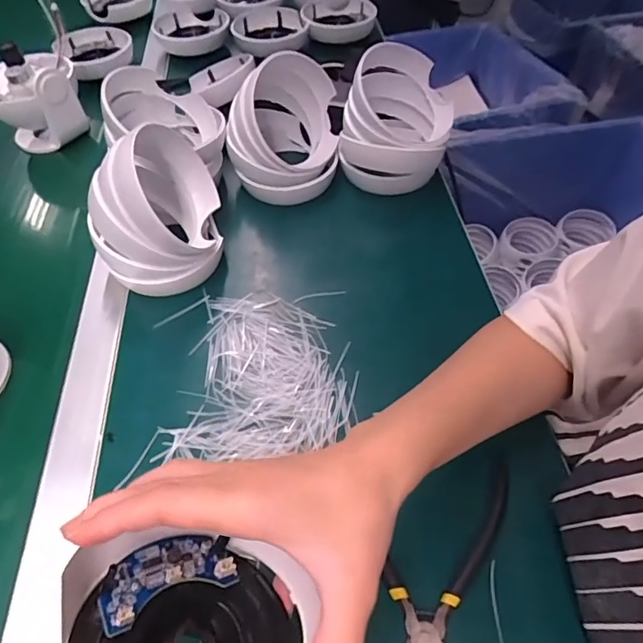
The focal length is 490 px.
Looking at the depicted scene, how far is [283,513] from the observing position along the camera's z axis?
0.201 m

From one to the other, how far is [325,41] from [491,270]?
52.2 centimetres

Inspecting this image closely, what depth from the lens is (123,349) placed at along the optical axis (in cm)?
44.4

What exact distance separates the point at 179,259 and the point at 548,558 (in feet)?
1.207

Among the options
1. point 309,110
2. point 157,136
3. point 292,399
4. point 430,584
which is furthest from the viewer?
point 309,110

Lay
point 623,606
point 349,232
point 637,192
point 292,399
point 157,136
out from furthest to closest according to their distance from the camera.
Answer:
point 637,192
point 349,232
point 157,136
point 292,399
point 623,606

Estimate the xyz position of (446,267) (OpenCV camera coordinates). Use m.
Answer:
(0.123, -0.053, 0.483)

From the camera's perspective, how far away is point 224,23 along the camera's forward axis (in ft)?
2.519

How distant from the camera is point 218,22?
0.781 metres

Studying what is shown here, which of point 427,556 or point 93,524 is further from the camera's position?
point 427,556

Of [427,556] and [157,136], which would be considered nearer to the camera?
[427,556]

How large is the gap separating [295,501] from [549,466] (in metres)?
0.239

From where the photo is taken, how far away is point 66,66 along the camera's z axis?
0.622m

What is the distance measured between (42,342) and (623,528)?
4.770 feet

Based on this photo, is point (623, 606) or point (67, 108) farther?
point (67, 108)

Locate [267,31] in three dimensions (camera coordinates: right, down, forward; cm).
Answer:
(-8.8, -47.2, 80.2)

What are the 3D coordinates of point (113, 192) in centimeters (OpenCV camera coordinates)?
(-17.0, -10.5, 40.1)

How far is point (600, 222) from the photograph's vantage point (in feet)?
3.511

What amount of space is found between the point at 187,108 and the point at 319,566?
52.3 cm

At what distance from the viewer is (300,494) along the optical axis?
20.8 centimetres

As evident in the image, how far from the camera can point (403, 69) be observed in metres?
0.555

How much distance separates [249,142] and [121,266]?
0.183 meters

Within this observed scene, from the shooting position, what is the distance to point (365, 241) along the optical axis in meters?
0.512
